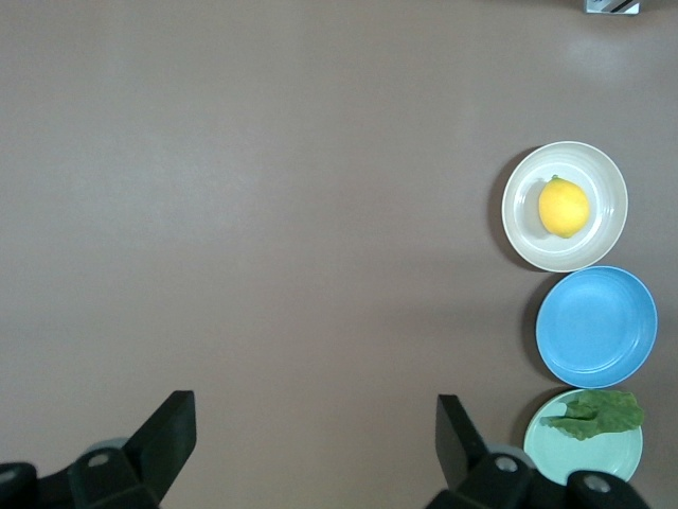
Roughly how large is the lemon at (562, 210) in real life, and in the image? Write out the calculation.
Actual size ≈ 7.3 cm
Edges: (552, 232), (574, 184)
Size in the image = sqrt((574 - 552)^2 + (232 - 184)^2) = 53 px
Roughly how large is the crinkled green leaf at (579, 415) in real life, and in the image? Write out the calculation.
Actual size ≈ 14.9 cm
Edges: (547, 422), (637, 404)
Size in the image = sqrt((637 - 547)^2 + (422 - 404)^2) = 92 px
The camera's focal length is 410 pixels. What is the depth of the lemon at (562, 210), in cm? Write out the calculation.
Depth = focal length * actual size / size in the image = 410 * 7.3 / 53 = 56.5 cm
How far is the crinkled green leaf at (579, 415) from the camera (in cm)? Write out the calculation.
Depth = focal length * actual size / size in the image = 410 * 14.9 / 92 = 66.4 cm
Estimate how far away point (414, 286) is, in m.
0.64
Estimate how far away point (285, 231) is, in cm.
62.4
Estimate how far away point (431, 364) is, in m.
0.66
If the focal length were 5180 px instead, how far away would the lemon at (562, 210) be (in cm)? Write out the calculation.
Depth = focal length * actual size / size in the image = 5180 * 7.3 / 53 = 713.5 cm
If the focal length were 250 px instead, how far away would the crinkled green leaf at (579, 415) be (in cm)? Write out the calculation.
Depth = focal length * actual size / size in the image = 250 * 14.9 / 92 = 40.5 cm
